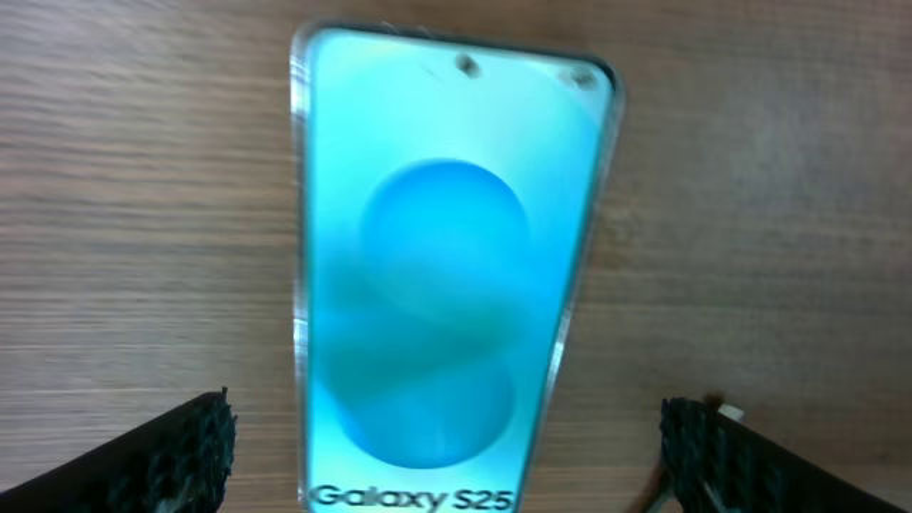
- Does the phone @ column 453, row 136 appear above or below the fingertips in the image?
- above
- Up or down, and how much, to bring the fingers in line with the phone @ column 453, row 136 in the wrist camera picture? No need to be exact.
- 0.05 m up
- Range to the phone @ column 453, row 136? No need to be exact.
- approximately 0.10 m
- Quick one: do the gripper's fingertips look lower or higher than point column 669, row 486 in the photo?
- higher
